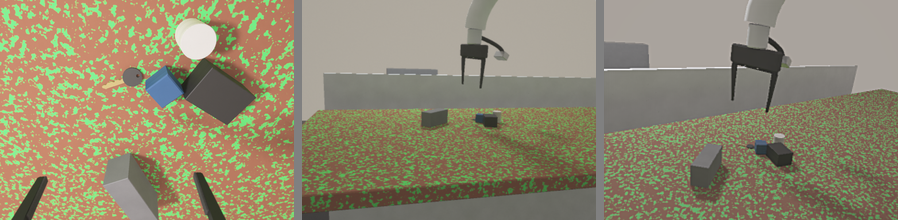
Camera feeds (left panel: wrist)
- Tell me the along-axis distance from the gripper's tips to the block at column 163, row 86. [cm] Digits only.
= 9.1
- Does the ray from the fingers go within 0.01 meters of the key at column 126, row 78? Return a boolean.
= false
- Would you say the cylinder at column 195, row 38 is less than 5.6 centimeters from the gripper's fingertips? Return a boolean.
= false
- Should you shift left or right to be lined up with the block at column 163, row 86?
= right
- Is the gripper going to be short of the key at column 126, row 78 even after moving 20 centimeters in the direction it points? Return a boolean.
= false
